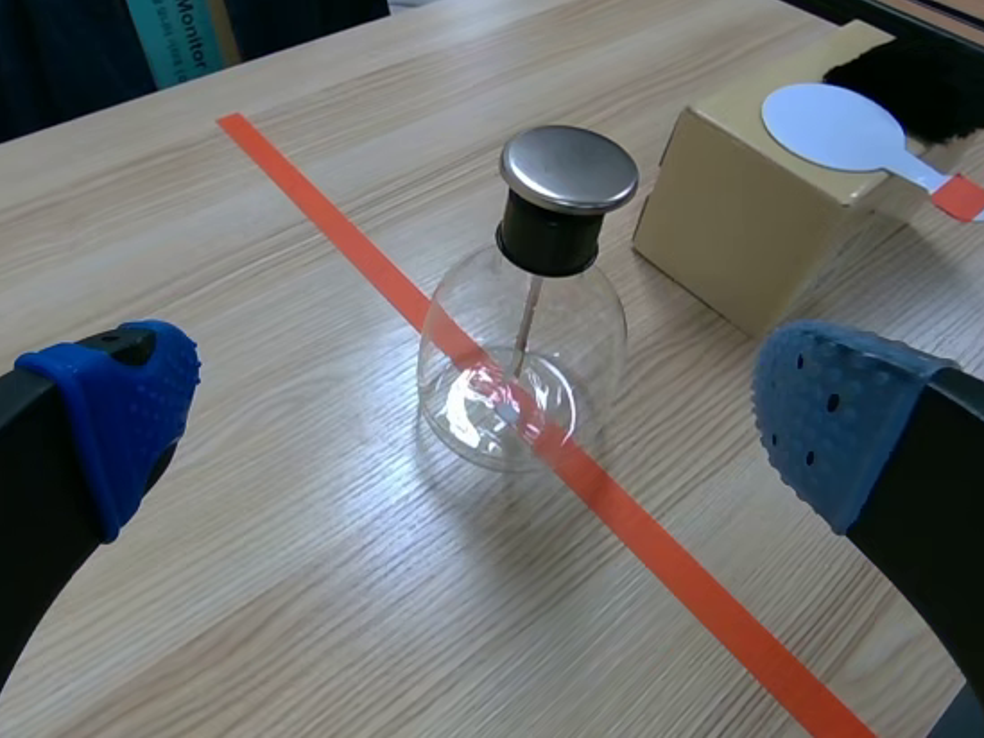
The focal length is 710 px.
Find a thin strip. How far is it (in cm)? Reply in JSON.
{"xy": [699, 593], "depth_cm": 30.5}
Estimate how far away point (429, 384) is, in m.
0.350
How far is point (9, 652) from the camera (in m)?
0.077
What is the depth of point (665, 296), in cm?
41.9
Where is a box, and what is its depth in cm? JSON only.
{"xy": [744, 223], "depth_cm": 37.1}
